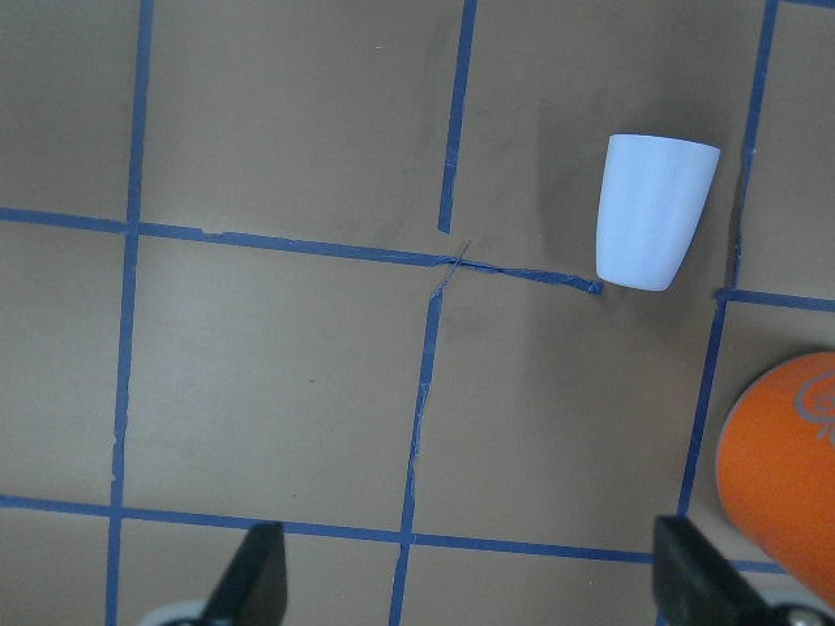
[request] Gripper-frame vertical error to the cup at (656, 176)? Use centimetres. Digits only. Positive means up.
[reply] 12.6
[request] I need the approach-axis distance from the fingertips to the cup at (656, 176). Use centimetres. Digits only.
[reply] 27.6
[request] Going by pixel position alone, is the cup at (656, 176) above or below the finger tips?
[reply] above
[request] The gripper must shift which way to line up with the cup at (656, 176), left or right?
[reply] right
